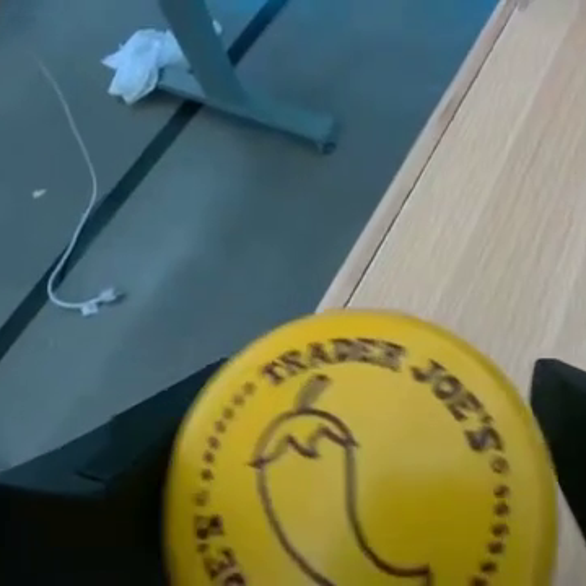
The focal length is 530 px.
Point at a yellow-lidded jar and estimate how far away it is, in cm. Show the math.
Pixel: (362, 474)
Endpoints: (174, 448), (544, 448)
Size in the image = 544 - 174 = 370 px
True size ~ 4.4 cm
Distance = focal length * true size / size in the image = 530 * 4.4 / 370 = 6.3 cm
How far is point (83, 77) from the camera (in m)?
1.724
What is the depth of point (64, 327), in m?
1.256
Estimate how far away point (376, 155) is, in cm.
132.3
